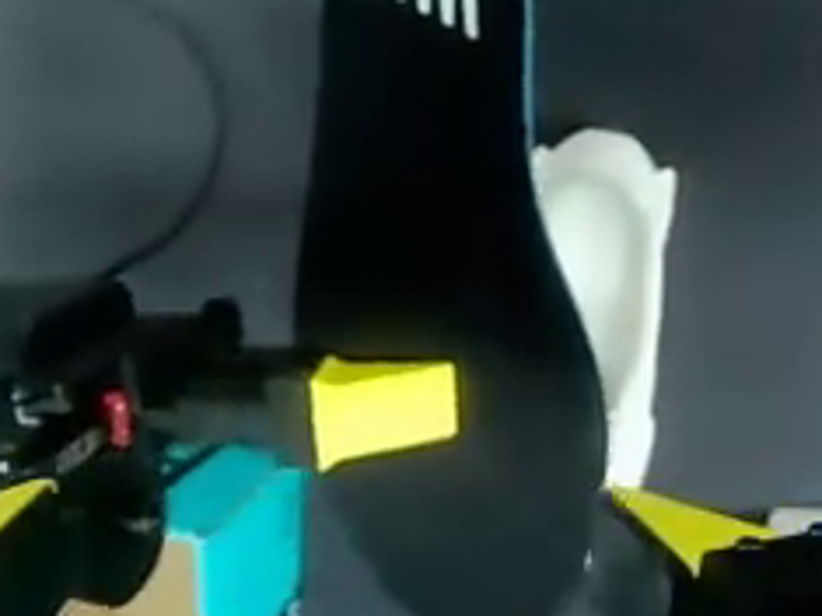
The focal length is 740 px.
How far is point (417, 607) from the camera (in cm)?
21.4
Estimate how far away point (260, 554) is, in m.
0.479
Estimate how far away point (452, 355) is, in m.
0.199
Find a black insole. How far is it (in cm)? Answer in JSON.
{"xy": [428, 260], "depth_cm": 19.7}
